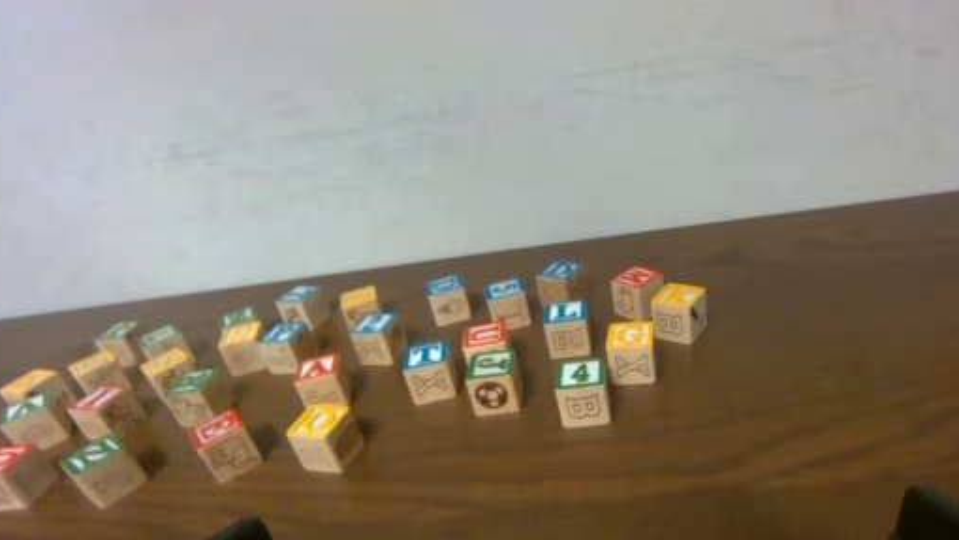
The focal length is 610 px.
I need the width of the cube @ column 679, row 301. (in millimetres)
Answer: 37
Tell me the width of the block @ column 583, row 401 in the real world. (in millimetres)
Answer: 29
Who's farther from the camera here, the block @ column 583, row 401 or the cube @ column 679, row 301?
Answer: cube
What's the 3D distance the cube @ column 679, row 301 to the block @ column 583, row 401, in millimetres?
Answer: 108
